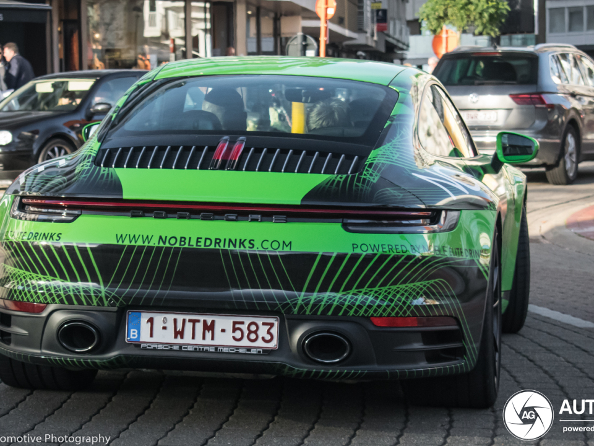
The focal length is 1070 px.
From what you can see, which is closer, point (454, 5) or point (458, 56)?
point (458, 56)

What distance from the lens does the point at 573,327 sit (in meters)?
6.03

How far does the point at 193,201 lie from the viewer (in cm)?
362

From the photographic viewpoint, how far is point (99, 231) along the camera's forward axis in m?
3.67

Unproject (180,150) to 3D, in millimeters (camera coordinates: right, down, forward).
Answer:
(-417, -259, 3859)

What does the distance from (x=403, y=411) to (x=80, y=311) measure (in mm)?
1323

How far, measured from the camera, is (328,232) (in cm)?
358

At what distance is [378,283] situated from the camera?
358cm

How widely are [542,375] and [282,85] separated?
1745 mm

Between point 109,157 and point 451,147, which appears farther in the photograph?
point 451,147

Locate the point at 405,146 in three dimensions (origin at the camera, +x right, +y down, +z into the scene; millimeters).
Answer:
(407, -286, 4018)

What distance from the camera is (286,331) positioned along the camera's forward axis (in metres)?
3.63

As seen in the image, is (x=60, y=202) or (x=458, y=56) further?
(x=458, y=56)

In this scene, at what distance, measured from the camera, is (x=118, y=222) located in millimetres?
3676

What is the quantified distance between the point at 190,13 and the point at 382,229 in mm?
26833

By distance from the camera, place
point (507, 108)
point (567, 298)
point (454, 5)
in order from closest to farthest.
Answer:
1. point (567, 298)
2. point (507, 108)
3. point (454, 5)

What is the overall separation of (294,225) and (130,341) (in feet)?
2.32

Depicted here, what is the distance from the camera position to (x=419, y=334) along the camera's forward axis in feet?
12.0

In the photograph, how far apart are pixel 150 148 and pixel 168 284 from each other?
0.55 m

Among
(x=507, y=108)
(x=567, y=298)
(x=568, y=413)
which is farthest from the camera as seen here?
(x=507, y=108)

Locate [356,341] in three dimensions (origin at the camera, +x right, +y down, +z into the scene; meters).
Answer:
(0.20, 0.40, 3.62)

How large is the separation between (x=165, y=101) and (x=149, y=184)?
857 mm

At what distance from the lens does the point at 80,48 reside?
25703 millimetres
